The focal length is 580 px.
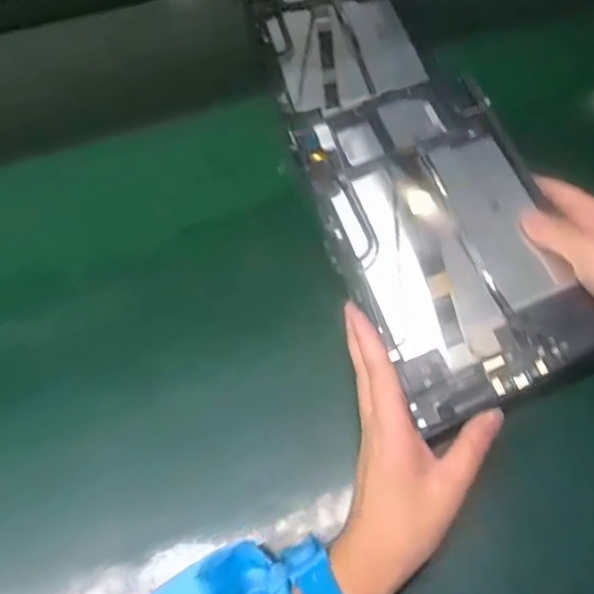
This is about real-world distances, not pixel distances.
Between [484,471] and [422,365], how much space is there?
11.3 cm

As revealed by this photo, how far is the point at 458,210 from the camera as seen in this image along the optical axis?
1.340ft

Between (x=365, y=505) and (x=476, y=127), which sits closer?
(x=365, y=505)

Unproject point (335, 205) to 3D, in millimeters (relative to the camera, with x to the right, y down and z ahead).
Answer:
(29, -68, 424)

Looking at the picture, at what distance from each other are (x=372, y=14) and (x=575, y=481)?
18.23 inches

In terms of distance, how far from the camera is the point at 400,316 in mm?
394

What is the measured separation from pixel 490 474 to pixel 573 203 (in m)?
0.203

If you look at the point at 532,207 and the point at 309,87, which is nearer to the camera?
the point at 532,207

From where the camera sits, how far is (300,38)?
56.5cm

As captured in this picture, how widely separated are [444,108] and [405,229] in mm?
113

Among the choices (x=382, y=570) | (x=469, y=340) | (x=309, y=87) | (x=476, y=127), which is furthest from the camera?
(x=309, y=87)

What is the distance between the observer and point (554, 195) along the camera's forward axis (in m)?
0.397

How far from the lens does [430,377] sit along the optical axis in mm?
373

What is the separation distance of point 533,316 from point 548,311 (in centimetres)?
1.1

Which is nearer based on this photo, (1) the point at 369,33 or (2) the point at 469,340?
(2) the point at 469,340

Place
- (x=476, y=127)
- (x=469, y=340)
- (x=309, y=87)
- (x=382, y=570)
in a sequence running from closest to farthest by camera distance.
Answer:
(x=382, y=570)
(x=469, y=340)
(x=476, y=127)
(x=309, y=87)

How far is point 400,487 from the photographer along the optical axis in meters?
0.339

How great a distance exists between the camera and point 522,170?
0.415 m

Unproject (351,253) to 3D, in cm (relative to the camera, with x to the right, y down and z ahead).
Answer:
(4.0, -3.1, 41.2)

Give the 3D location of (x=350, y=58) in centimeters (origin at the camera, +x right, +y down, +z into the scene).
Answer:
(5.1, -23.3, 54.6)

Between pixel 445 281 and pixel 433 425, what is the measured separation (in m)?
0.095

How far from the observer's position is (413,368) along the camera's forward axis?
0.375 meters

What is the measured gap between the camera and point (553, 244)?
37.8 centimetres
